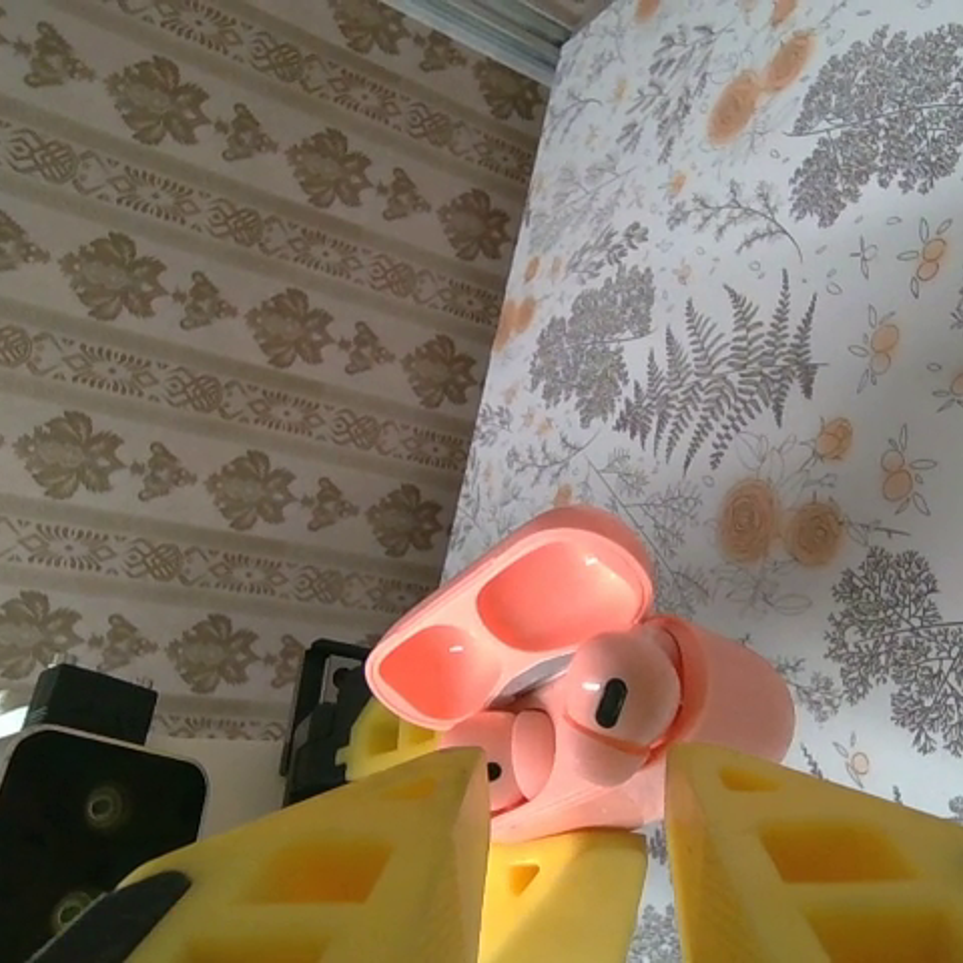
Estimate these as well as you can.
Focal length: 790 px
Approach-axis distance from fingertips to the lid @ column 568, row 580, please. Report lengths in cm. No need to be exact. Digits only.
3
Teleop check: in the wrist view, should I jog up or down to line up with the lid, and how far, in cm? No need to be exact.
up by 1
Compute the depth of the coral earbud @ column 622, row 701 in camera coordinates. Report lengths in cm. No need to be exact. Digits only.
10
